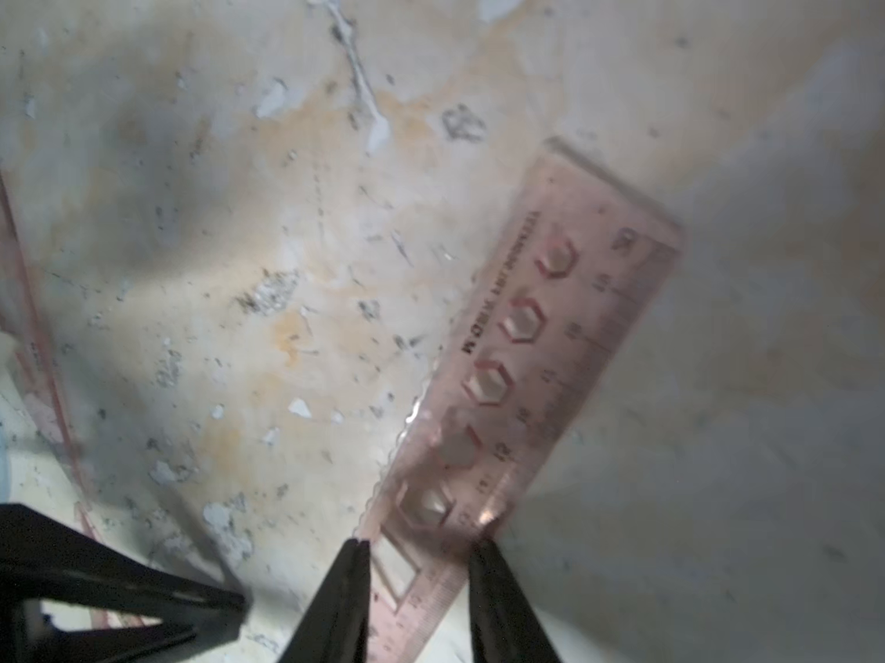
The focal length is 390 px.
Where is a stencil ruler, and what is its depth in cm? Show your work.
Position in the image: (549, 338)
Opposite edges: (421, 396), (545, 462)
Apparent size = √((545 − 421)² + (462 − 396)²) = 140 px
Real size ≈ 3.0 cm
Distance from the camera = focal length × real size / apparent size = 390 × 3.0 / 140 = 8.4 cm
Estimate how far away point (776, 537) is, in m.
0.071
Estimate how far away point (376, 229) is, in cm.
9.1
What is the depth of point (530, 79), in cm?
7.3
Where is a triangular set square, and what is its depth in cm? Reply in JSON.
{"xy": [14, 301], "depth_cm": 16.2}
